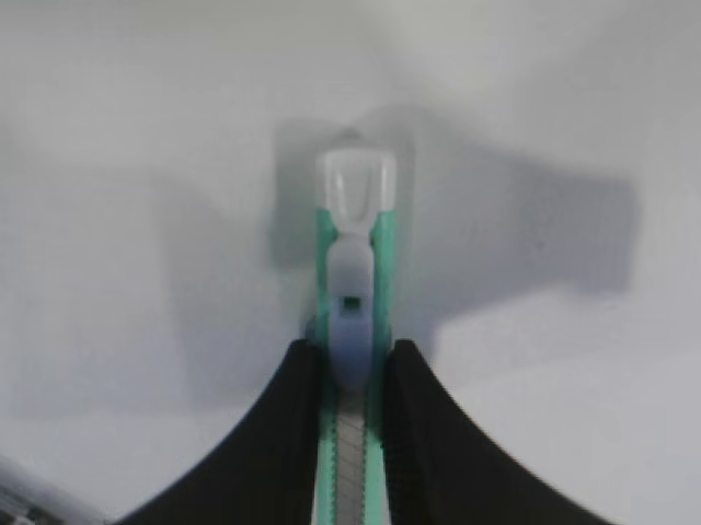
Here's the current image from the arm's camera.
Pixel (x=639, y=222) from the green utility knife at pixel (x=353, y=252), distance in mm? 61 millimetres.
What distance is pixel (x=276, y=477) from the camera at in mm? 69 millimetres.
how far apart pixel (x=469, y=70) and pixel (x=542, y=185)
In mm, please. 28 millimetres.
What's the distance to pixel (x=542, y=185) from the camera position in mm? 109 millimetres.
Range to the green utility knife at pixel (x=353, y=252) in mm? 100 millimetres.
